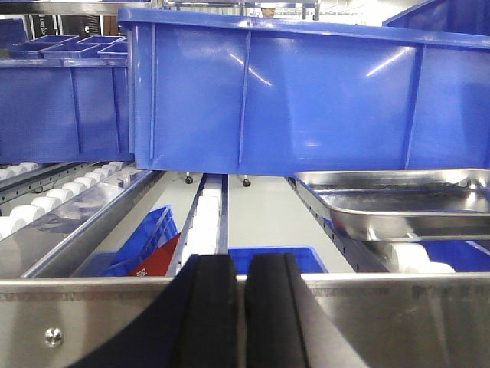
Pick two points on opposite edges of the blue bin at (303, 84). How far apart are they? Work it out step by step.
Real span ≈ 16.3 cm
Edges: (299, 171), (307, 22)
Span in the image = sqrt((307 - 299)^2 + (171 - 22)^2) = 149 px
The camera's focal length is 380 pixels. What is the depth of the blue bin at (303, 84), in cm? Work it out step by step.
Distance from the camera = focal length * real span / span in the image = 380 * 16.3 / 149 = 41.6 cm
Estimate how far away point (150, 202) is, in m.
0.506
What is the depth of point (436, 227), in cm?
25.8
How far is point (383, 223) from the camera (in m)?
0.256
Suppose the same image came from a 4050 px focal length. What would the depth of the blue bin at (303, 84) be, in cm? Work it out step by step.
Distance from the camera = focal length * real span / span in the image = 4050 * 16.3 / 149 = 443.1 cm
